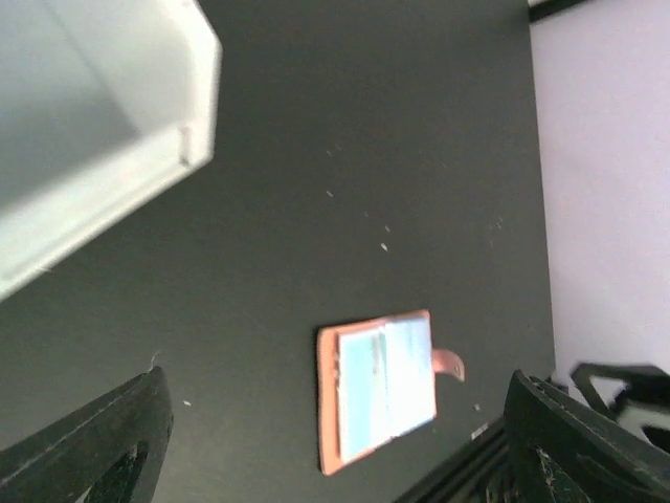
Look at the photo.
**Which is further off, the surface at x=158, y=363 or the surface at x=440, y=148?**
the surface at x=440, y=148

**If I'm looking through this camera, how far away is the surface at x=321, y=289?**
30.7 centimeters

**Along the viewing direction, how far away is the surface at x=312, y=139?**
31.0 centimeters

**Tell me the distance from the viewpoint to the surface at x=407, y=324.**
37.4 centimeters

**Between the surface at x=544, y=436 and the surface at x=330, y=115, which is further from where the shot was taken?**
the surface at x=330, y=115

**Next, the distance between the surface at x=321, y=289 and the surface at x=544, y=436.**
23.7 centimeters

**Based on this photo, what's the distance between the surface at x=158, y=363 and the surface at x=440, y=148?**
36.4 centimeters

